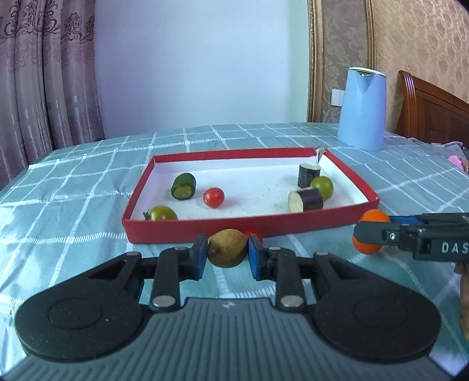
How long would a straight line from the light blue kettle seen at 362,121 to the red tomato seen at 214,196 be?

488 mm or so.

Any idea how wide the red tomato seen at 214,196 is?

Probably around 27 mm.

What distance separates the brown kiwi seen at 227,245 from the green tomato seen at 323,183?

202 mm

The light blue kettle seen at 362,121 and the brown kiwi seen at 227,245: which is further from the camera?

Looks like the light blue kettle.

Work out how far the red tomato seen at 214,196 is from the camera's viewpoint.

Its depth is about 274 mm.

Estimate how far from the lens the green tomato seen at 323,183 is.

About 285 mm from the camera.

